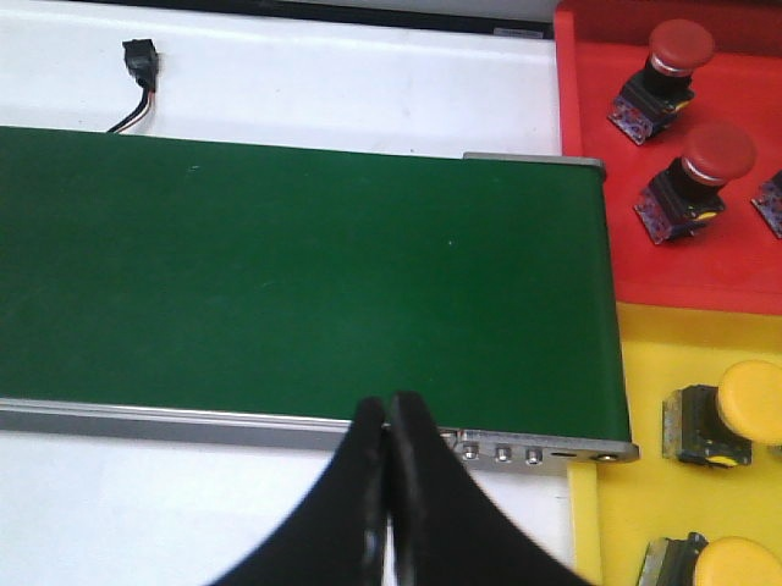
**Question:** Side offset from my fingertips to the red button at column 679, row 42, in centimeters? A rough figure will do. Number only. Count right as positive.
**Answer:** 17

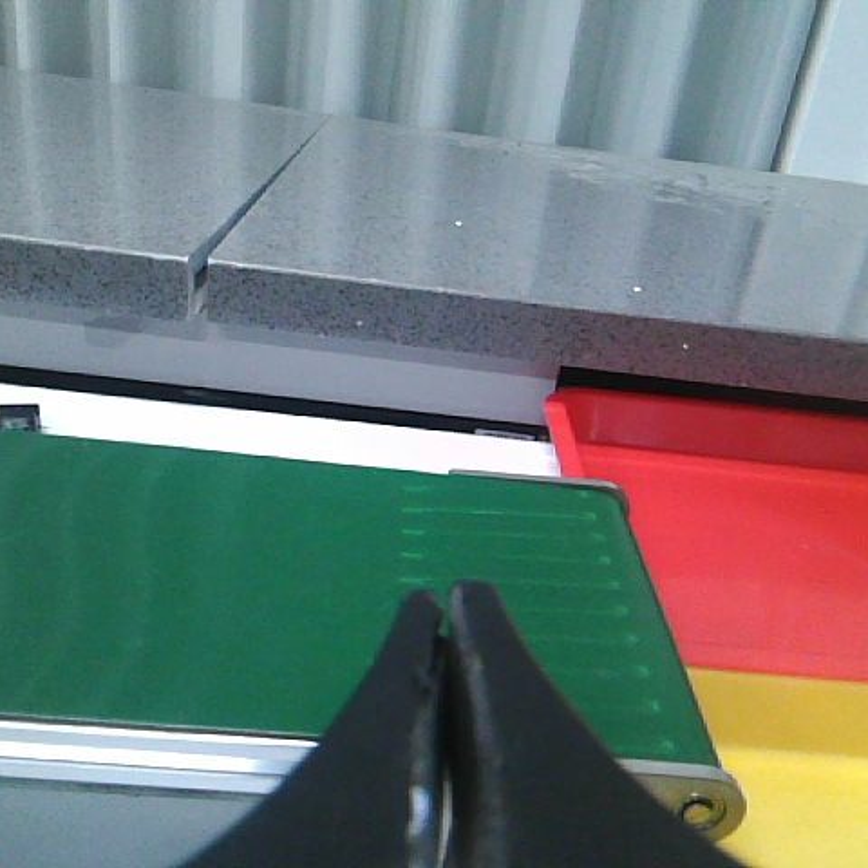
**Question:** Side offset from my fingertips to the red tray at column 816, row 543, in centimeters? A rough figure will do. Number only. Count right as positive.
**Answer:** 20

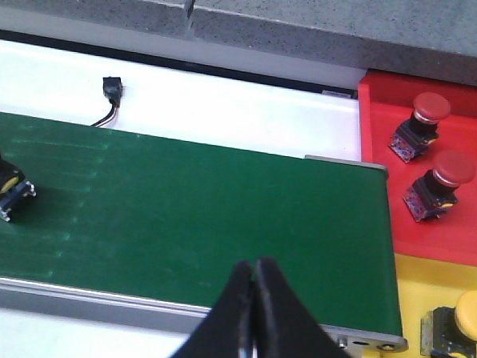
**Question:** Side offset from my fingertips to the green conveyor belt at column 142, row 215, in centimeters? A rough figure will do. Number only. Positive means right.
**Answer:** -9

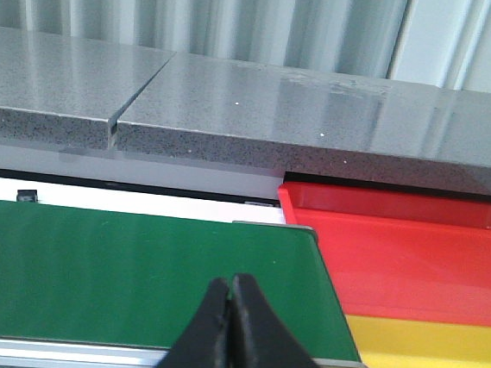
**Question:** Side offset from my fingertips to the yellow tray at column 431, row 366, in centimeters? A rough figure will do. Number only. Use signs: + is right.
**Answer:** 16

